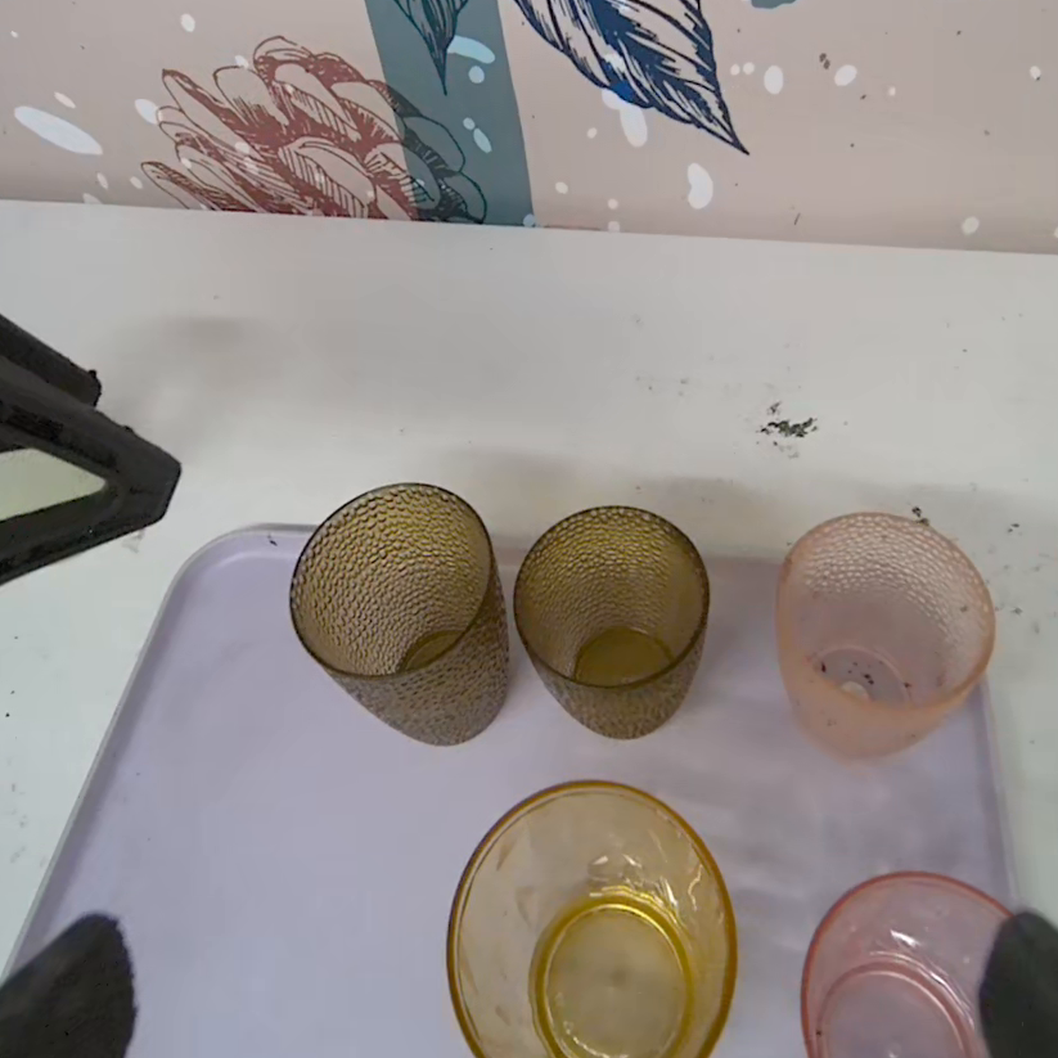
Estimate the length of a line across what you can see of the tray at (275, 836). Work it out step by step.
Actual size ~ 38.7 cm
Edge pixels: (44, 886), (1009, 886)
Size in pixels = 1009 - 44 = 965 px
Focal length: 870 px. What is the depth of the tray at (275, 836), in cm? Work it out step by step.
Depth = focal length * actual size / size in pixels = 870 * 38.7 / 965 = 34.9 cm
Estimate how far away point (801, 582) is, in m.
0.33
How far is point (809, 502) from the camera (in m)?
0.43
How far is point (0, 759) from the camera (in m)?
0.41
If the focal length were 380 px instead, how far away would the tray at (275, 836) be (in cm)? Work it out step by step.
Depth = focal length * actual size / size in pixels = 380 * 38.7 / 965 = 15.2 cm
